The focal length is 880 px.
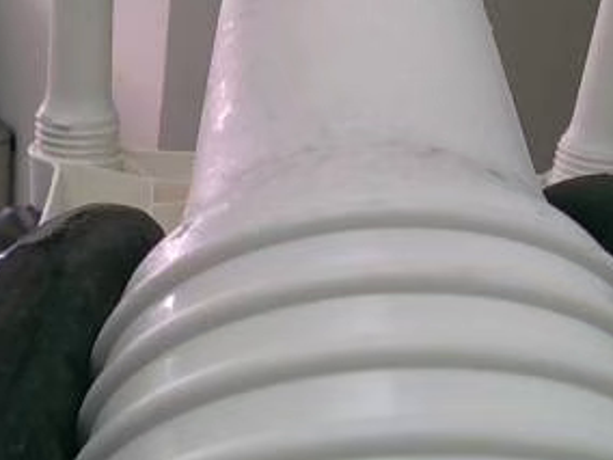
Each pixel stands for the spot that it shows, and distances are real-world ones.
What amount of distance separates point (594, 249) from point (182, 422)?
34 mm

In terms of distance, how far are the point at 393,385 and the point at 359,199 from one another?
1.4 cm

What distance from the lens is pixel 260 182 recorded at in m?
0.07

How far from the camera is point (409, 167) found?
69 mm

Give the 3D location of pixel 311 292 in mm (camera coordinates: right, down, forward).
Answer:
(0, 4, 61)

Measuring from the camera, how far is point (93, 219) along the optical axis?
8.2 centimetres

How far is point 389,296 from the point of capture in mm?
62

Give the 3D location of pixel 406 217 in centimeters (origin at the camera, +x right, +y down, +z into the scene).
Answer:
(0.7, -0.1, 6.4)

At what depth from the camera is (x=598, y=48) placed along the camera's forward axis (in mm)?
572

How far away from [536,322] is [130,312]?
0.03 meters

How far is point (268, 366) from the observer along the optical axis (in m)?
0.06

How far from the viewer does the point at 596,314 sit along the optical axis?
0.211 ft

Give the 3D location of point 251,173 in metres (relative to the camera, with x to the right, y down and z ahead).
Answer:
(-0.005, -0.005, 0.074)

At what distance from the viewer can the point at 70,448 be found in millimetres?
67

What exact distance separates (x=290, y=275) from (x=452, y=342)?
1.2cm

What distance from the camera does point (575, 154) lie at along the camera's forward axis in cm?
59.2
